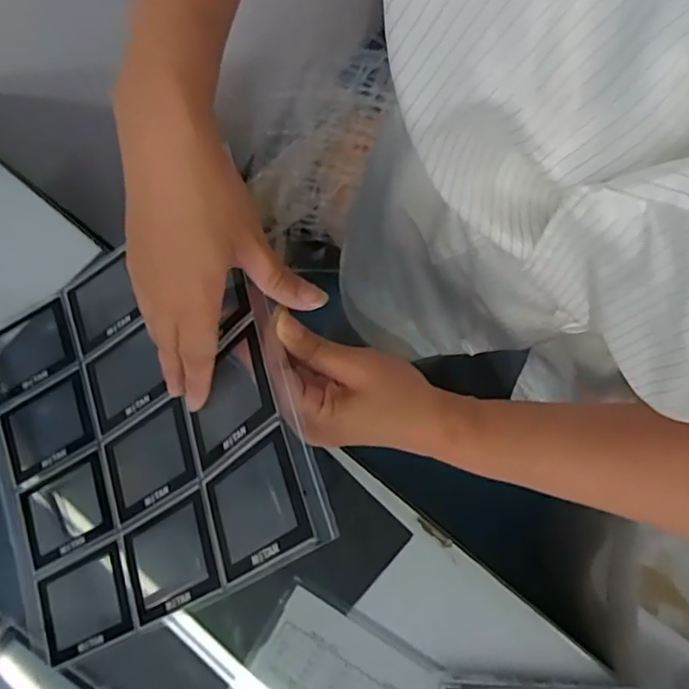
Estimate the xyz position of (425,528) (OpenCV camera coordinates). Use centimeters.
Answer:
(6.5, 14.6, 46.0)

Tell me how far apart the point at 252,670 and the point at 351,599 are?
0.093m

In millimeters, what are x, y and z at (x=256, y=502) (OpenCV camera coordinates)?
(-77, 138, 508)

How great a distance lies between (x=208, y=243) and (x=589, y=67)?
7.80 inches

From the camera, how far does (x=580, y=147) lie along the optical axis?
20.0cm

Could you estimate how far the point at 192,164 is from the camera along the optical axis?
285 millimetres

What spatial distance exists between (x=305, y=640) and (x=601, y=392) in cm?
29.3

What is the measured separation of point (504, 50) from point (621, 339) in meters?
0.138

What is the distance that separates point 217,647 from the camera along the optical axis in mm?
460

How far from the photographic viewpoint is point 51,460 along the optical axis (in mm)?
450

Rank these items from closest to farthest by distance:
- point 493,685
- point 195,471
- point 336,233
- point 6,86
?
1. point 195,471
2. point 493,685
3. point 6,86
4. point 336,233

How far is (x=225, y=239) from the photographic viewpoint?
30.4 cm

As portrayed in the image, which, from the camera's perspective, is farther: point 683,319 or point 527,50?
point 683,319

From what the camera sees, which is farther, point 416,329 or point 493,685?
point 416,329

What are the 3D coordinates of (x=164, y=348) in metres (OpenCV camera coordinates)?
(-0.110, 0.002, 0.350)

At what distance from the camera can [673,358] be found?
0.733 ft

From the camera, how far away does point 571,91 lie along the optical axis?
18.7 centimetres

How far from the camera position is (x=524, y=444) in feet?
1.095

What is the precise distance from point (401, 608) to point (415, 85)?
40.4 centimetres

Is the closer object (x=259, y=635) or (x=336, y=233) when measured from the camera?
(x=259, y=635)

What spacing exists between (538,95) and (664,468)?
8.66 inches

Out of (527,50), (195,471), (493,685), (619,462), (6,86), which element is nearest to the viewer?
(527,50)

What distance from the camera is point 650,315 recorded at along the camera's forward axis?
8.98 inches
